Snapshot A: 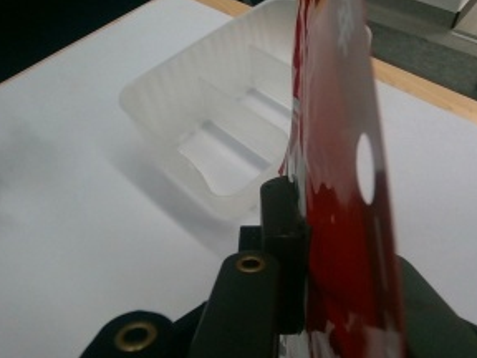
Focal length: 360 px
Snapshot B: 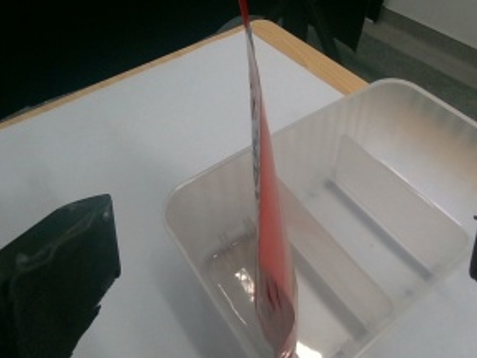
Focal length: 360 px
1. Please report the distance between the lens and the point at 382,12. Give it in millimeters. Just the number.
1664
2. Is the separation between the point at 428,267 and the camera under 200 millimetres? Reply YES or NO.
NO
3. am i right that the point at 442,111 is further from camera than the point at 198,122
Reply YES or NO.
NO
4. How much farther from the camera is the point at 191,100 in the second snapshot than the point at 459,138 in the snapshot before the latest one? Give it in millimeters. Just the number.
64
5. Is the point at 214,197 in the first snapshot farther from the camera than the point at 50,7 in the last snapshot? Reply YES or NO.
NO
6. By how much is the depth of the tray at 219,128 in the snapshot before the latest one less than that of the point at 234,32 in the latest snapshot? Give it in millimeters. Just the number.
106
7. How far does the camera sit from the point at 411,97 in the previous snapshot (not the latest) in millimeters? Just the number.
418
